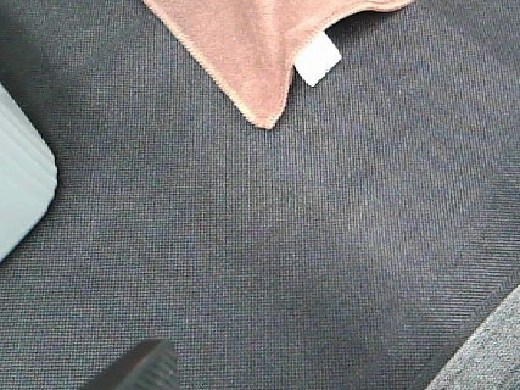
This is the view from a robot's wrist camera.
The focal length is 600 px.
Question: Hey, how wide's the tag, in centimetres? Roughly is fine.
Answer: It measures about 3 centimeters.

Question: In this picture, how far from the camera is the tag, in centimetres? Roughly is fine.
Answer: It's roughly 38 centimeters from the lens.

